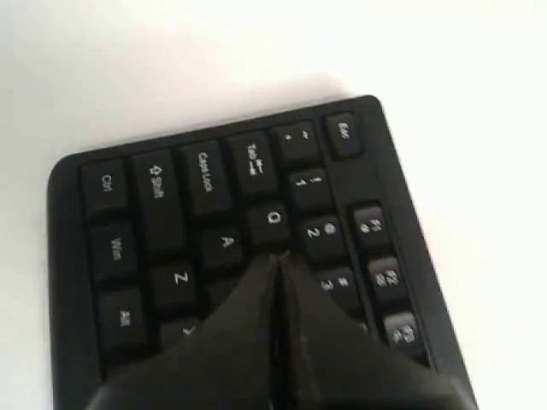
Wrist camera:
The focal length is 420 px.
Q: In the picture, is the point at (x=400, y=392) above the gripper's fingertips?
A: no
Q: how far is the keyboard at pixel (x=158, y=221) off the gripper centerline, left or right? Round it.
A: 0.04m to the left
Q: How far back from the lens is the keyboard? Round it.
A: 0.16m
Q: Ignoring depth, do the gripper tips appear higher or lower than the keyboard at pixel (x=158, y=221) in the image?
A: lower
